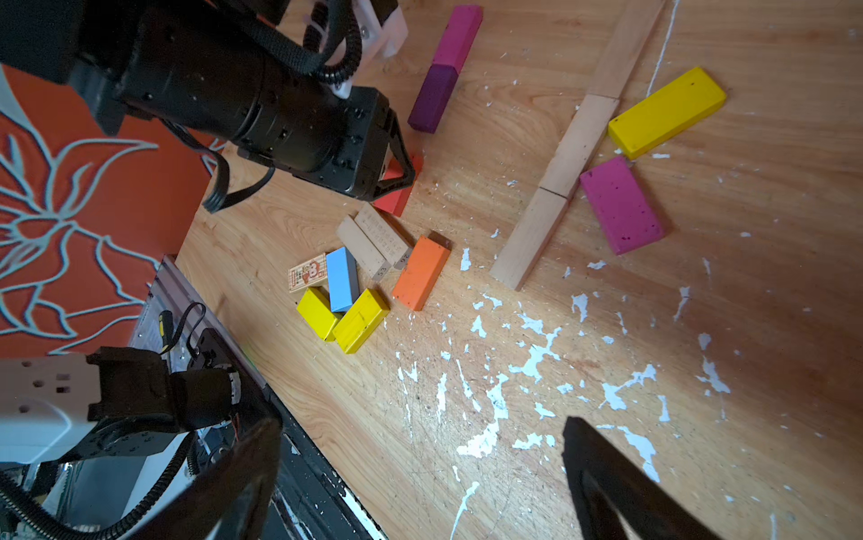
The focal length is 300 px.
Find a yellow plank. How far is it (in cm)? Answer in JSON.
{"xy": [313, 306], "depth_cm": 33.0}
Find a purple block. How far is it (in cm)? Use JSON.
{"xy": [625, 214], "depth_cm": 20.9}
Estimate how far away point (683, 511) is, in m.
0.061
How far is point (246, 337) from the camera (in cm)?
39.7
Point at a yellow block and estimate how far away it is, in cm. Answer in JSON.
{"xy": [690, 98], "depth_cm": 20.4}
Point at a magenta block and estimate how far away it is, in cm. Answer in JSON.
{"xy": [456, 40], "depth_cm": 30.6}
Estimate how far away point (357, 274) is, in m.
0.325
